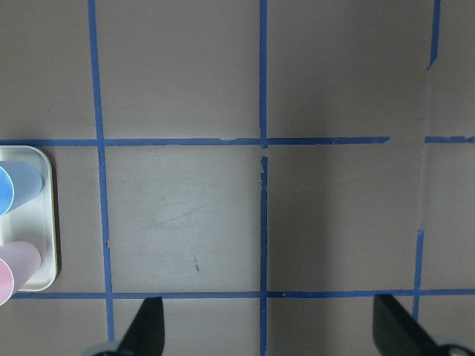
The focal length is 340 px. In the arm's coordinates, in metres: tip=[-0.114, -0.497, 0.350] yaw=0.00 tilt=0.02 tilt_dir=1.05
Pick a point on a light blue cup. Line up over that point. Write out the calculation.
Light blue cup: pixel (20, 179)
Spot straight below the gripper: (247, 195)
Error right in the picture: about -0.296 m
Error up in the picture: about 0.038 m
Picture right, in the arm's axes = (cos(yaw), sin(yaw)) = (cos(0.00), sin(0.00)) = (1.000, 0.000)
Picture up, in the arm's axes = (-sin(yaw), cos(yaw)) = (0.000, 1.000)
Move = error right * picture right + error up * picture up = -0.296 * (1.000, 0.000) + 0.038 * (0.000, 1.000) = (-0.296, 0.038) m
Target = tip + move = (-0.114, -0.497) + (-0.296, 0.038) = (-0.410, -0.459) m
Length of the move = sqrt((-0.296)^2 + 0.038^2) = 0.298 m
Lined up already (within 0.02 m)? 0.298 >= 0.02, so no
